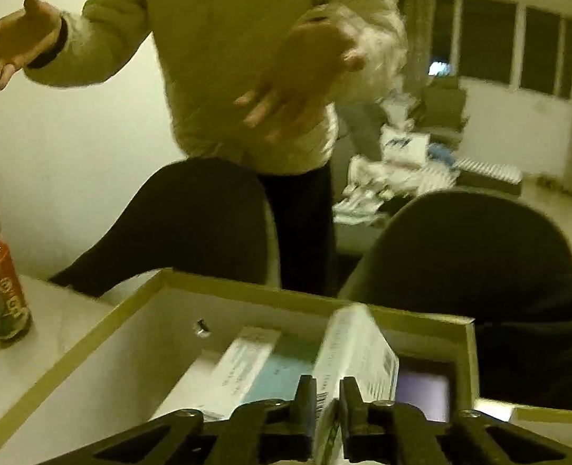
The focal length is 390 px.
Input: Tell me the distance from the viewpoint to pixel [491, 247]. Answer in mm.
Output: About 594 millimeters.
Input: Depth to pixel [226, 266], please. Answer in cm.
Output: About 70.0 centimeters.
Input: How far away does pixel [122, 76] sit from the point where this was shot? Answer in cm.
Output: About 96.4 centimeters.
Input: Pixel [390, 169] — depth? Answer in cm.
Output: About 227.0 centimeters.
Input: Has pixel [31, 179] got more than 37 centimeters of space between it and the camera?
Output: Yes.
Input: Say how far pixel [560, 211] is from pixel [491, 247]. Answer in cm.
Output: About 328.3 centimeters.
